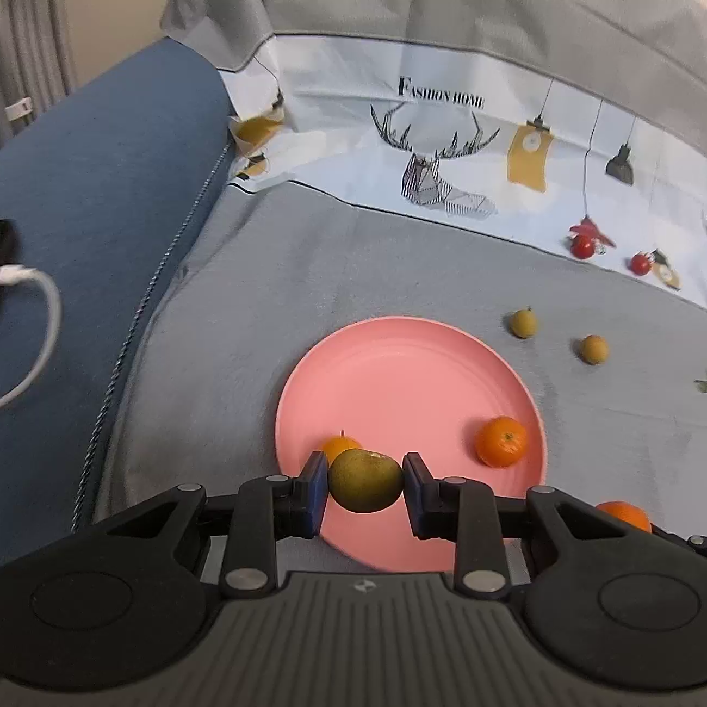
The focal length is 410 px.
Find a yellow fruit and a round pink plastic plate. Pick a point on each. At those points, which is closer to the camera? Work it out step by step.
Yellow fruit: pixel (365, 482), depth ≈ 13.0 cm
Round pink plastic plate: pixel (404, 384), depth ≈ 31.7 cm
Compare the depths: 13.0 < 31.7
Answer: yellow fruit
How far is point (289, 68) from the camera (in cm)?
42.1
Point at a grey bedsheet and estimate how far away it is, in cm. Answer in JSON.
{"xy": [289, 264], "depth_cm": 37.0}
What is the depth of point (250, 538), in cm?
7.3
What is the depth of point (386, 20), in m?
0.385
